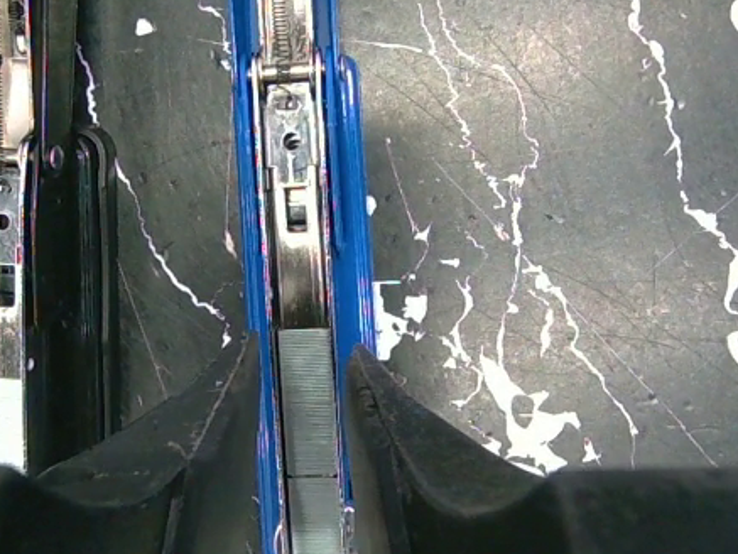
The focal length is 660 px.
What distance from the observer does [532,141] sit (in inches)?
6.90

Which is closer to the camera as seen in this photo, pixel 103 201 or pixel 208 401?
pixel 208 401

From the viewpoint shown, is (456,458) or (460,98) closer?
(456,458)

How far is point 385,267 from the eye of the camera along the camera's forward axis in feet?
0.59

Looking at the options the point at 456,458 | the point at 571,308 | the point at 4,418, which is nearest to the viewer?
the point at 456,458

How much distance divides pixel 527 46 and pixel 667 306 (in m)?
0.08

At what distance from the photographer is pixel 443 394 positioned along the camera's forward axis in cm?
18.7

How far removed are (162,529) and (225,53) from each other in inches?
5.51

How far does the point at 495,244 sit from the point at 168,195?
0.09 meters

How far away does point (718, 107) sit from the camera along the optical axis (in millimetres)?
174

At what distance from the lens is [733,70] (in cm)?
17.3

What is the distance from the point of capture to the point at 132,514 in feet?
0.16

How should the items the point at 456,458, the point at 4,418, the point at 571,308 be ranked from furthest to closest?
the point at 571,308 > the point at 4,418 > the point at 456,458

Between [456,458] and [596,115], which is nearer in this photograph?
[456,458]

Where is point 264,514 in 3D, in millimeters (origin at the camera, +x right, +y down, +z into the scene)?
(-28, 64, 177)

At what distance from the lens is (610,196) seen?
0.584 feet

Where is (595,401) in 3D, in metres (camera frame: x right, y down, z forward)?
(0.062, 0.034, 0.188)

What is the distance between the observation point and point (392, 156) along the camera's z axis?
175 mm

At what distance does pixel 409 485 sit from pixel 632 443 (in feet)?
0.46

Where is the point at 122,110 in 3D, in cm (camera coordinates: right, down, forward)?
(-6.6, -4.5, 17.2)

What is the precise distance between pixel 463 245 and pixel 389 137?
0.114 ft

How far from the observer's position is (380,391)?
109 millimetres

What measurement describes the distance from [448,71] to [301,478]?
0.356ft
